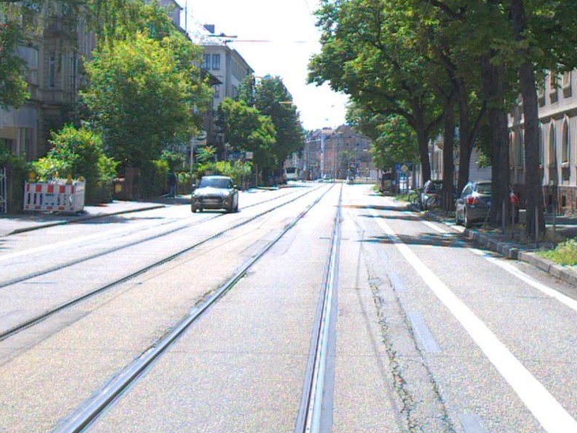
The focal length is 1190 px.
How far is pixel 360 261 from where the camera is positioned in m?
22.3

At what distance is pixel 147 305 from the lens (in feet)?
46.7

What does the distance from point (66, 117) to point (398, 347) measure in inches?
2282

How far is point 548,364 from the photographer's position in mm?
10170

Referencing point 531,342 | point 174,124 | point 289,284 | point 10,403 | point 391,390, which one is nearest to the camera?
point 10,403

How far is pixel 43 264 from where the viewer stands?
67.5 feet

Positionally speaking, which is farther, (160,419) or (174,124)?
(174,124)

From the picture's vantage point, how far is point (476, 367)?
979 cm

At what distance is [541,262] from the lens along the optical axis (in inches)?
857

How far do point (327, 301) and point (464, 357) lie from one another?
5.08 metres

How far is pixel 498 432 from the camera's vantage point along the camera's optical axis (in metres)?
7.32

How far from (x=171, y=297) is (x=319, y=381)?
20.0ft

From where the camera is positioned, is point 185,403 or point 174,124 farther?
point 174,124

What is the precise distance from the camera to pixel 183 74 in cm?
7246

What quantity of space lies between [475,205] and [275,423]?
31391 mm

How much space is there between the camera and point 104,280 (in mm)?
17697

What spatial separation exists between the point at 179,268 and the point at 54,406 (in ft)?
38.7

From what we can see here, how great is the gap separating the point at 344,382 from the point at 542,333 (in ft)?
12.6

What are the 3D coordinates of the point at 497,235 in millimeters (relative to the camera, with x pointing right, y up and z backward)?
(5546, -473, -31216)

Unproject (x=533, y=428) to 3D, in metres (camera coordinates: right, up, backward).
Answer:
(1.52, -1.25, -7.33)

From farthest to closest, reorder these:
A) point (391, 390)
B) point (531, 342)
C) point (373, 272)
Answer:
point (373, 272) > point (531, 342) > point (391, 390)

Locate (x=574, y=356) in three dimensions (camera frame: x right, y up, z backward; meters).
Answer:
(2.57, -1.20, -10.60)

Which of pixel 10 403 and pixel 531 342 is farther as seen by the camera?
pixel 531 342
